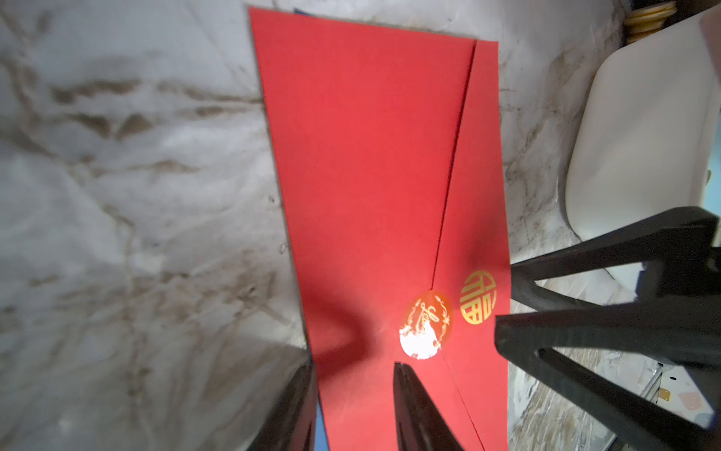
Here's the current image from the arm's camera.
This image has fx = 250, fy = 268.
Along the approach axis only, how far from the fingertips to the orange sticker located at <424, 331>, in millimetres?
24 millimetres

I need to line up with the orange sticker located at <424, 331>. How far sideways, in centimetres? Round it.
right 3 centimetres

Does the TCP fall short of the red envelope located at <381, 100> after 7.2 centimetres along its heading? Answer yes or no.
no

